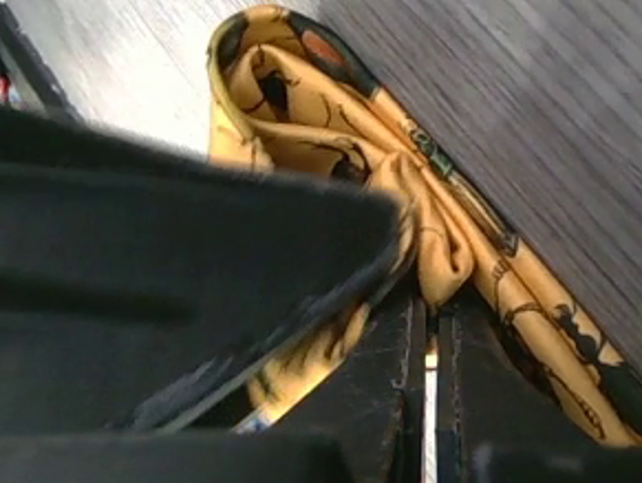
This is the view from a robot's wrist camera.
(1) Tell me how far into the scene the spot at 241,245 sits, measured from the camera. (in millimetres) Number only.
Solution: 129
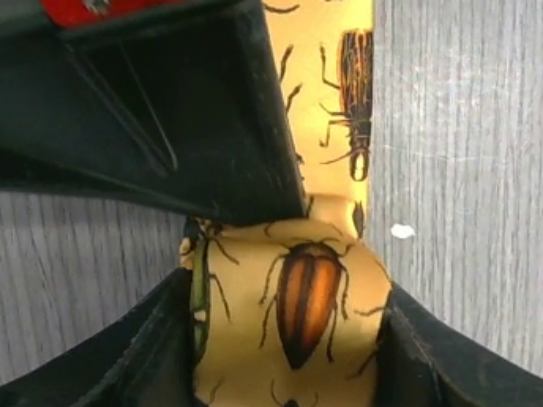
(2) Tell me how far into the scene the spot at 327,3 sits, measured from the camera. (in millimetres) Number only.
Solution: 121
